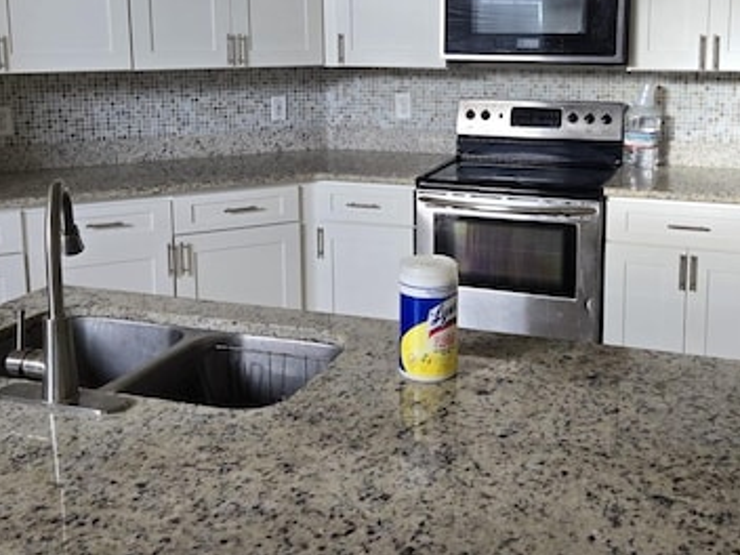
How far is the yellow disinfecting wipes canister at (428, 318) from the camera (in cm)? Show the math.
Edge pixels: (428, 254), (428, 383)
Real span ≈ 20.8 cm
Span in pixels = 383 - 254 = 129 px
Focal length ≈ 900 px
Depth = focal length × real span / span in pixels = 900 × 20.8 / 129 = 145.1 cm
